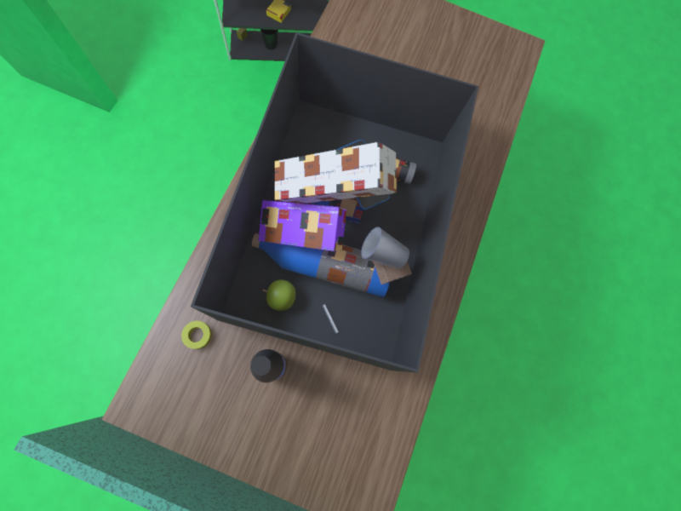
How much distance lies between the box located at x=336, y=175 and the bottle located at x=327, y=265, point to point?
0.23m

Is the bottle located at x=327, y=265 located more distant from the camera compared to the box located at x=336, y=175?
yes

How far away from the viewer does the spot at pixel x=366, y=253 sit?
0.80m

Please report the distance between the lens and the spot at pixel x=82, y=374.
1.50m

The spot at pixel x=120, y=356 vs the spot at pixel x=353, y=308: is the first one nearer the camera?
no

Work out which of the spot at pixel x=65, y=367 and the spot at pixel x=69, y=89 is closer to the camera.
the spot at pixel x=65, y=367

From the camera, how far is the spot at pixel x=46, y=166?
1.70m

